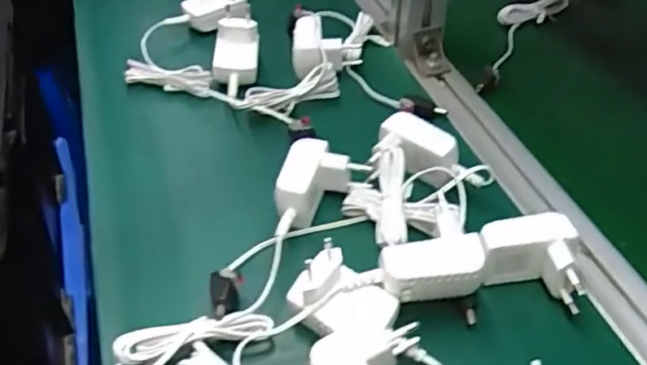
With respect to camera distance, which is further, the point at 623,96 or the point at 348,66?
the point at 623,96

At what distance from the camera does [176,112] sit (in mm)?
566

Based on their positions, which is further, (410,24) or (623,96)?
(623,96)

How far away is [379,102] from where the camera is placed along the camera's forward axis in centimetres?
55.6

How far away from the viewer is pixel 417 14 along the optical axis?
1.861 ft

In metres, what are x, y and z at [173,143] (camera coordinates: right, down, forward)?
(-0.142, -0.037, 0.584)

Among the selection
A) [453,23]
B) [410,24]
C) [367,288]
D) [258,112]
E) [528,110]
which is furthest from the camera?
[453,23]

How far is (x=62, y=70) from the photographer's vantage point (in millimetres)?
745

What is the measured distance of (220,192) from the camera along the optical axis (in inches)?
23.60

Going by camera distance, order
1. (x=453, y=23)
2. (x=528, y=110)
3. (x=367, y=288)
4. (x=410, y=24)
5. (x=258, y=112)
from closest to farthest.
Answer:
(x=367, y=288) → (x=258, y=112) → (x=410, y=24) → (x=528, y=110) → (x=453, y=23)

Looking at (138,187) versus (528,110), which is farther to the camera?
(528,110)

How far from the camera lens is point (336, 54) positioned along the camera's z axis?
55.8cm

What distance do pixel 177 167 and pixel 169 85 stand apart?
8.4 cm

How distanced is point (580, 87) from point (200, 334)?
21.06 inches

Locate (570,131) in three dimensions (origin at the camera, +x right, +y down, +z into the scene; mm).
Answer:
(292, -60, 730)

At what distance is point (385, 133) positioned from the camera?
46.6 cm

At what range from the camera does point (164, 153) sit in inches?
23.34

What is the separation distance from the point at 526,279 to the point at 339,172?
0.475 ft

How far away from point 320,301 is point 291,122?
0.19 meters

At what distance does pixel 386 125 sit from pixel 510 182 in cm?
21.0

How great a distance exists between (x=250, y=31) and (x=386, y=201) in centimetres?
24.2

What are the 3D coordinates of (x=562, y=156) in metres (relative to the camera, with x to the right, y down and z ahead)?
(0.289, -0.031, 0.748)

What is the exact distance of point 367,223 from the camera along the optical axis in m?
0.44
